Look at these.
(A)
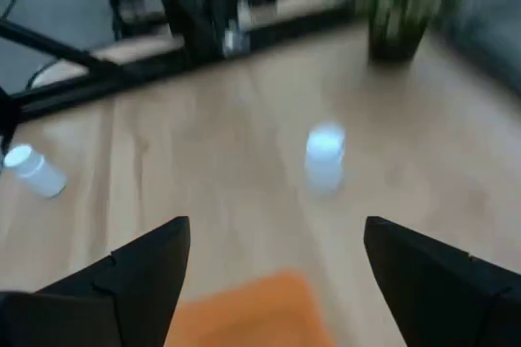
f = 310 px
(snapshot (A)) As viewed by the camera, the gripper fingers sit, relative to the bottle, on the right.
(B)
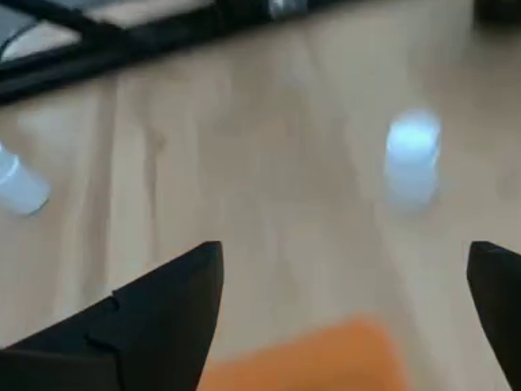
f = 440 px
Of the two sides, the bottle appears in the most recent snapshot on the left.
